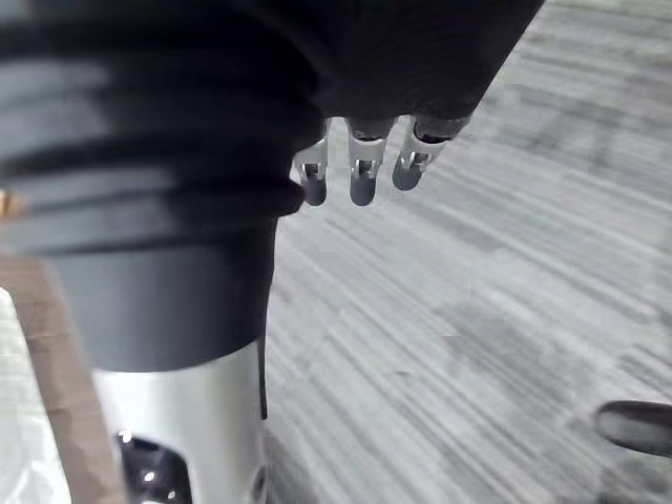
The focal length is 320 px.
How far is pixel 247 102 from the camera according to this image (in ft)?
0.162

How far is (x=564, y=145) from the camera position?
50.4cm

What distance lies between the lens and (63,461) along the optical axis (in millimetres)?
632

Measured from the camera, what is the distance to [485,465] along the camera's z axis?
532 mm

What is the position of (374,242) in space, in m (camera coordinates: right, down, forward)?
(0.104, -0.048, 0.699)

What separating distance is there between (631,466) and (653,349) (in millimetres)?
168

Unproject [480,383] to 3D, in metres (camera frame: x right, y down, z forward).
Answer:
(0.264, 0.208, 0.548)

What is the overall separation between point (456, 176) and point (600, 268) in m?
0.268

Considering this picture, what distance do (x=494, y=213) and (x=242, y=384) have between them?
0.594 metres

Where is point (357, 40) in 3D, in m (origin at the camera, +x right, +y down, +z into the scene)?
(0.006, -0.044, 0.062)

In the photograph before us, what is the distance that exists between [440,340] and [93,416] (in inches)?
31.03

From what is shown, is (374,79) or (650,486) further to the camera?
(650,486)

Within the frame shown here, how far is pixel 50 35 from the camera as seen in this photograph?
1.49 inches

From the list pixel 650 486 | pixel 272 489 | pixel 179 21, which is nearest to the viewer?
pixel 179 21

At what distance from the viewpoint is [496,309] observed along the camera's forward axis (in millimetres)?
548

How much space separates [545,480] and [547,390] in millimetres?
138

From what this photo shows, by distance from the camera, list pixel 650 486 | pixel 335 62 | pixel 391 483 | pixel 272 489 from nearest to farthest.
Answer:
pixel 335 62, pixel 650 486, pixel 391 483, pixel 272 489

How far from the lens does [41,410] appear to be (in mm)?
708

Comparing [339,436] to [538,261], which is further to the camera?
[339,436]

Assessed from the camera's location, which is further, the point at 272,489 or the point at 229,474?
the point at 272,489

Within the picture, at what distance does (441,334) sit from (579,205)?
30.2 cm

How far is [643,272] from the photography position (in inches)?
17.35

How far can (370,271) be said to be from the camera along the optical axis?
704mm
